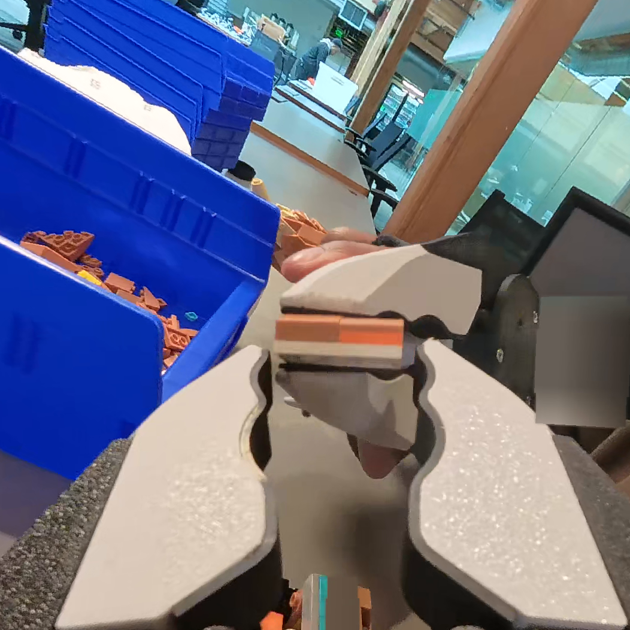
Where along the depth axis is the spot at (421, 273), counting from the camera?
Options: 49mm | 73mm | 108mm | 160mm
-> 160mm
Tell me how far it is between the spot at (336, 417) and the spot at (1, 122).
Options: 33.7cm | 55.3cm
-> 33.7cm
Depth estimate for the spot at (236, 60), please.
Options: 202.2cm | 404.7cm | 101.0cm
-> 101.0cm
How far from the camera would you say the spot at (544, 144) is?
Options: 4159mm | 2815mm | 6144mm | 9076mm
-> 4159mm
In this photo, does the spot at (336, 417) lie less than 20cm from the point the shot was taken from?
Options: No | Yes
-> Yes
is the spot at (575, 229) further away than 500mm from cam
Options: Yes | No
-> Yes
